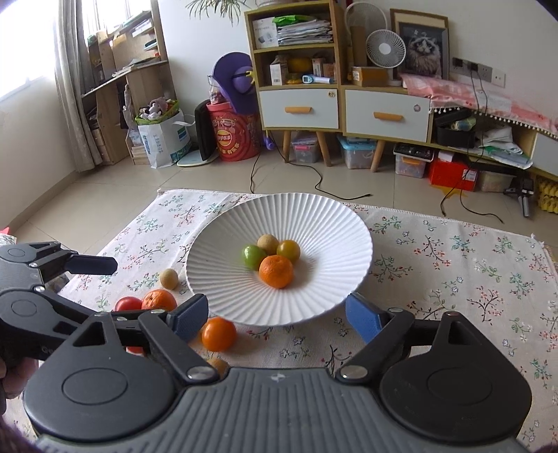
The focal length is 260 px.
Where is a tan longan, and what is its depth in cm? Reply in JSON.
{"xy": [268, 244], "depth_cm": 31.1}
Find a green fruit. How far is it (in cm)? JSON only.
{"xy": [254, 257], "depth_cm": 29.9}
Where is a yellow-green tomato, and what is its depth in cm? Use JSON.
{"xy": [288, 251], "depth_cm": 29.4}
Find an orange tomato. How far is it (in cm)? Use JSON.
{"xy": [219, 334], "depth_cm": 23.0}
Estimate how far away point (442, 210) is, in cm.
87.1
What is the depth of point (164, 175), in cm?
142.9
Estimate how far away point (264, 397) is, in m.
0.048
